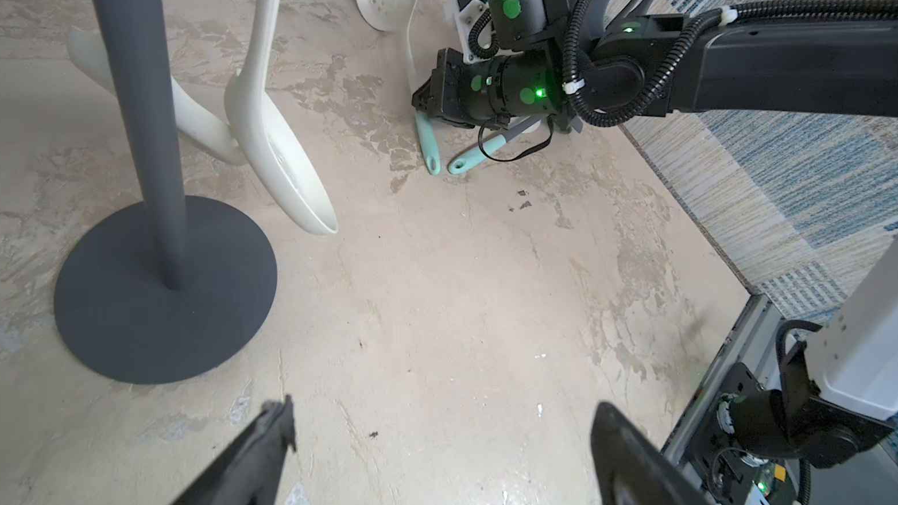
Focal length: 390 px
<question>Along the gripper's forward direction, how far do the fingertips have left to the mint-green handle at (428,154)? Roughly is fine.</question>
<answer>about 38 cm</answer>
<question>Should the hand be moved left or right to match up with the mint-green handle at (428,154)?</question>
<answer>left</answer>
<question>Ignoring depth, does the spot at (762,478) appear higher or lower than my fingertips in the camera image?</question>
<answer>lower</answer>
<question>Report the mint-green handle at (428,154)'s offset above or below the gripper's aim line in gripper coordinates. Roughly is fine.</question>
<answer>down: 8 cm</answer>
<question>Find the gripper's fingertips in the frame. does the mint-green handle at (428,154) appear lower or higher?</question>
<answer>higher</answer>
